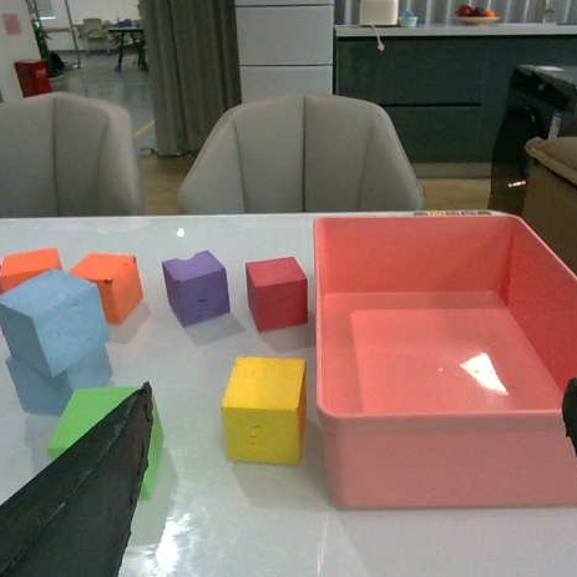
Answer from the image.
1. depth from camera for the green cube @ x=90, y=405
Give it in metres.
about 0.378 metres
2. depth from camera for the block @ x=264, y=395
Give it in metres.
about 0.389 metres
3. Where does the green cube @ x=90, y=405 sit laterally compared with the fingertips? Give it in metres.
left 0.167 metres
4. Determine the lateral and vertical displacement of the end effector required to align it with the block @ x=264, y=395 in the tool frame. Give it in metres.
left 0.034 metres / down 0.201 metres
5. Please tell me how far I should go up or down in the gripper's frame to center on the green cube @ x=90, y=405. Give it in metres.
down 0.200 metres
